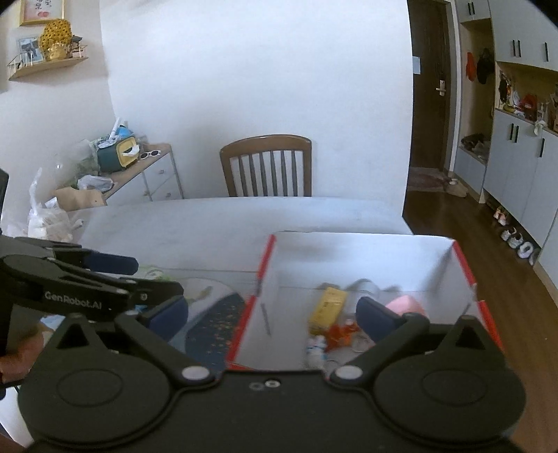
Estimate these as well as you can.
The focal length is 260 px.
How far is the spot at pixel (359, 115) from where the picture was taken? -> 1.097 m
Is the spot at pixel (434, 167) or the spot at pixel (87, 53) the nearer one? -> the spot at pixel (87, 53)
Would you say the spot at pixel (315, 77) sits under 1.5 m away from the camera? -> yes
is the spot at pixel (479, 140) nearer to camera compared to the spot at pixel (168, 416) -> no
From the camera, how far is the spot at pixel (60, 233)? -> 0.568 m
